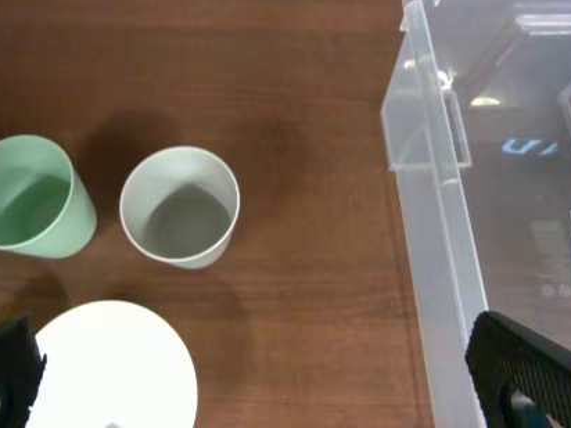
From the camera's view, would pushing the white cup near column 179, row 204 on its right side make it slide toward the green cup near column 25, row 208? Format: JSON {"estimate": "yes"}
From the wrist camera's view, if the gripper slides right, is it moving away from or toward the green cup near column 25, row 208? Format: JSON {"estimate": "away from"}
